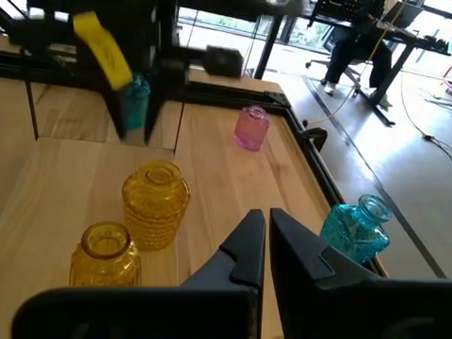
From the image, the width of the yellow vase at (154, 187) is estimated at 6.5 centimetres.
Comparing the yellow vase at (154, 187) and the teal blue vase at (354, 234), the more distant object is the teal blue vase.
